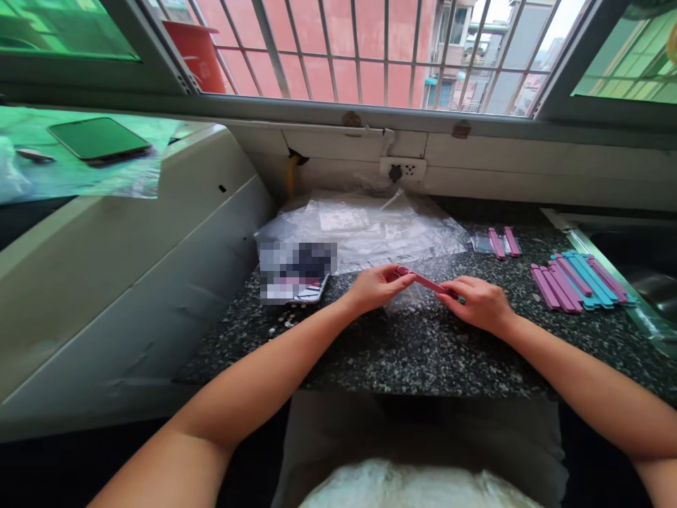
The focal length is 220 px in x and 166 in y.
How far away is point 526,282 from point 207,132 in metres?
0.657

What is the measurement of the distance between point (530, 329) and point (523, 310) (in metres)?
0.098

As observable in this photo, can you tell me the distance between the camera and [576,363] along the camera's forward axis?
7.37 inches

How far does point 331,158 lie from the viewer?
647mm

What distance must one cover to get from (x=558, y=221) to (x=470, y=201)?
0.240 meters

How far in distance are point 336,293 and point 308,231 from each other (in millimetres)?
197

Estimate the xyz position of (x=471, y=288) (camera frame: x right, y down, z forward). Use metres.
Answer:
(0.181, 0.065, 0.271)

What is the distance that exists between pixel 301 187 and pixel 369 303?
0.499 meters

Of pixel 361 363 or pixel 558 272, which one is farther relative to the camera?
pixel 558 272

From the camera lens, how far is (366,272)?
313 millimetres

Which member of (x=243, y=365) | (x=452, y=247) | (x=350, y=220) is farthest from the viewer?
(x=350, y=220)

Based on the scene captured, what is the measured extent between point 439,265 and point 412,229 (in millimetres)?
133

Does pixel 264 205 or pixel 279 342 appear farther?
pixel 264 205

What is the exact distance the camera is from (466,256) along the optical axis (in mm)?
408

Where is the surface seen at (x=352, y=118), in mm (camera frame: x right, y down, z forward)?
(31, -384, 485)

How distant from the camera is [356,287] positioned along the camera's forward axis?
305 millimetres

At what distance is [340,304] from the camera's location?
296 millimetres

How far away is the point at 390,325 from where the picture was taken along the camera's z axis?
330 mm

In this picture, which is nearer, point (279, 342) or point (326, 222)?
point (279, 342)

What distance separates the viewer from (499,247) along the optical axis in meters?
0.405

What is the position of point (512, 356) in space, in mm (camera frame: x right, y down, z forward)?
(237, 193, 257)

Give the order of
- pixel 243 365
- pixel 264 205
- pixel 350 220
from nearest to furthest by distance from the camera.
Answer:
1. pixel 243 365
2. pixel 350 220
3. pixel 264 205

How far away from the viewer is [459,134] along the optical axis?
1.446ft
